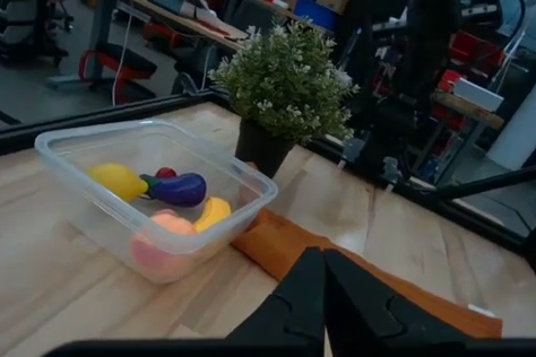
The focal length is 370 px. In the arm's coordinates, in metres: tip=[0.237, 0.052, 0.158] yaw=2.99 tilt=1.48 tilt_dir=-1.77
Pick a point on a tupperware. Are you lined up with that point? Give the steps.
Tupperware: pixel (85, 193)
Going straight down, the gripper lands: below the image
Offset right in the image ≈ -0.130 m
Offset up in the image ≈ 0.153 m
Image right, in the arm's axes = (cos(yaw), sin(yaw)) = (cos(2.99), sin(2.99)) = (-0.989, 0.151)
Image up, in the arm's axes = (-sin(yaw), cos(yaw)) = (-0.151, -0.989)
Move = offset right * image right + offset up * image up = -0.130 * (-0.989, 0.151) + 0.153 * (-0.151, -0.989) = (0.105, -0.171) m
New position = tip + move = (0.237, 0.052) + (0.105, -0.171) = (0.342, -0.119) m
Length of the move = sqrt(0.105^2 + (-0.171)^2) = 0.201 m
Lined up (within 0.02 m)? 0.201 >= 0.02, so no
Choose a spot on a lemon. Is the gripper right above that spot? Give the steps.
Lemon: pixel (115, 181)
Going straight down, the gripper lands: below the image
Offset right in the image ≈ -0.132 m
Offset up in the image ≈ 0.220 m
Image right, in the arm's axes = (cos(yaw), sin(yaw)) = (cos(2.99), sin(2.99)) = (-0.989, 0.151)
Image up, in the arm's axes = (-sin(yaw), cos(yaw)) = (-0.151, -0.989)
Move = offset right * image right + offset up * image up = -0.132 * (-0.989, 0.151) + 0.220 * (-0.151, -0.989) = (0.097, -0.238) m
New position = tip + move = (0.237, 0.052) + (0.097, -0.238) = (0.334, -0.186) m
Length of the move = sqrt(0.097^2 + (-0.238)^2) = 0.257 m
Lined up (within 0.02 m)? 0.257 >= 0.02, so no
